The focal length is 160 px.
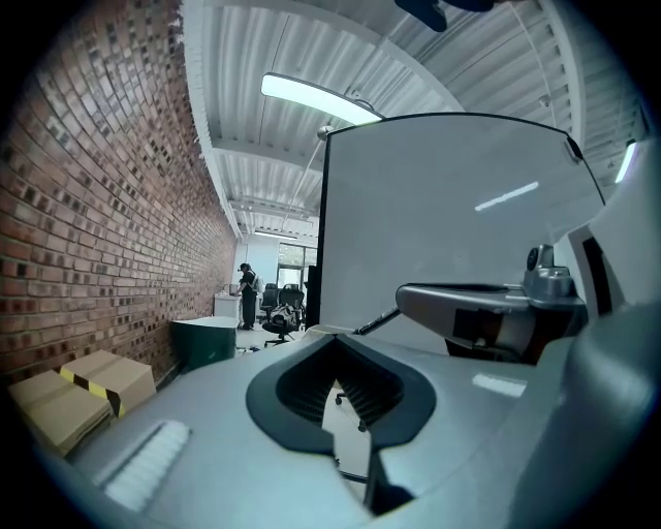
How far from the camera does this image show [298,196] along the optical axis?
10.134 feet

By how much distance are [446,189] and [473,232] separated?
0.462 ft

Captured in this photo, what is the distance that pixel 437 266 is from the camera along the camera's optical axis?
337mm

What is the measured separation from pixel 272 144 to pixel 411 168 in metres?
2.19

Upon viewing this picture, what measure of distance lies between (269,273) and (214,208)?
2.16 metres

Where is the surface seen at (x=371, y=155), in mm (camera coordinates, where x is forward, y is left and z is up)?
(459, -137, 360)

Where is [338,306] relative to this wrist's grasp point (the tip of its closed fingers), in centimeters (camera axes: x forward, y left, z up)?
(30.0, -1.2, -6.8)

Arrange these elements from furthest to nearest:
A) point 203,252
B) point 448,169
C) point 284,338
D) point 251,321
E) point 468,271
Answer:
point 251,321
point 284,338
point 203,252
point 448,169
point 468,271

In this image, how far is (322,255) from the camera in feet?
1.49

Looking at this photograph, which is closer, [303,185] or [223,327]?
[223,327]

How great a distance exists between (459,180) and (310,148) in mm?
2151

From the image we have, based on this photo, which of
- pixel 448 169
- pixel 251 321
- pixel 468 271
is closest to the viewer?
pixel 468 271

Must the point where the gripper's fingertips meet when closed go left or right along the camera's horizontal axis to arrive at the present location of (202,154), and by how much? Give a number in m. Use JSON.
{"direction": "left", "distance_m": 1.479}

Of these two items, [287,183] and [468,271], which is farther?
[287,183]

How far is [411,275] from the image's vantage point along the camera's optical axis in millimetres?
357

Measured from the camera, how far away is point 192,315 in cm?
157.3

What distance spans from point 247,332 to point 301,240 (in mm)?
2528

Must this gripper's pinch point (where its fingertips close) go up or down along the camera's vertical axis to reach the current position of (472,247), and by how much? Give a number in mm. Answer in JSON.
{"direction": "up", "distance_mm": 88}

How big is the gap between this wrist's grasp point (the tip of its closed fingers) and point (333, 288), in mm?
315

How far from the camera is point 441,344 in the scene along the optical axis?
11.66 inches

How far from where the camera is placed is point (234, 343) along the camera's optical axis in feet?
4.66

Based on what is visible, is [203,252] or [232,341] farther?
[203,252]

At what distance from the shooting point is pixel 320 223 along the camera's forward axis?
47.8 centimetres

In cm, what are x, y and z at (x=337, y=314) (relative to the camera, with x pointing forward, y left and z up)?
(40.7, -1.7, -14.4)

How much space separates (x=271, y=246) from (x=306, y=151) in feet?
8.66

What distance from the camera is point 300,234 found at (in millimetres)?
4038

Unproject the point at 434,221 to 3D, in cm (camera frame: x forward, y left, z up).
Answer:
(35.6, -27.0, 10.4)
